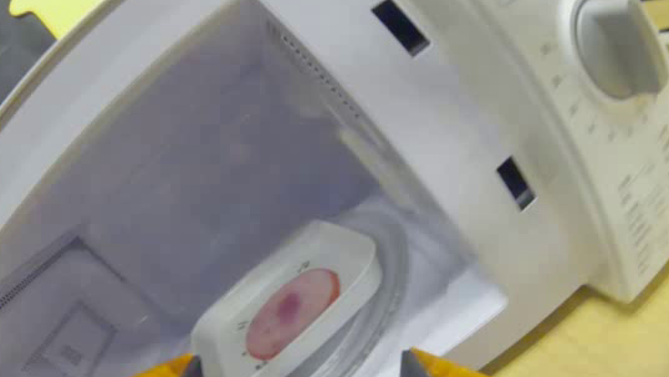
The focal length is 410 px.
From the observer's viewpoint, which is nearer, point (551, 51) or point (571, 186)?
point (551, 51)

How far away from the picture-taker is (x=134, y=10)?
10.3 cm

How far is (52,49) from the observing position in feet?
0.323

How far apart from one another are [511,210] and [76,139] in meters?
0.161

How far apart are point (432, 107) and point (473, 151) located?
0.024 metres

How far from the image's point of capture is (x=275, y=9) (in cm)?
11.3

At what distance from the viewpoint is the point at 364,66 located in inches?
4.85

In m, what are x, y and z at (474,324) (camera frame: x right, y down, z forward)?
(0.067, 0.070, 0.170)

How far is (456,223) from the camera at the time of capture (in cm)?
14.7

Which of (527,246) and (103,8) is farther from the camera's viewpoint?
(527,246)

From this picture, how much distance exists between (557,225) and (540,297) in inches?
1.71

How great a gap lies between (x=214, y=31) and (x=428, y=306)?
17.4 centimetres

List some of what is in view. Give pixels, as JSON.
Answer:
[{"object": "round knob", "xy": [616, 45]}, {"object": "white rectangular tray", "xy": [342, 256]}]

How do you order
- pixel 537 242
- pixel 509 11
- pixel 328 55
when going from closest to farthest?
pixel 509 11 → pixel 328 55 → pixel 537 242

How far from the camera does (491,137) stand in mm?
136

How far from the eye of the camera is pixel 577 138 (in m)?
0.116

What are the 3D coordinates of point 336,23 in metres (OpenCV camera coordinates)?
(0.002, -0.060, 0.117)

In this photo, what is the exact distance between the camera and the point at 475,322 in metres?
0.170
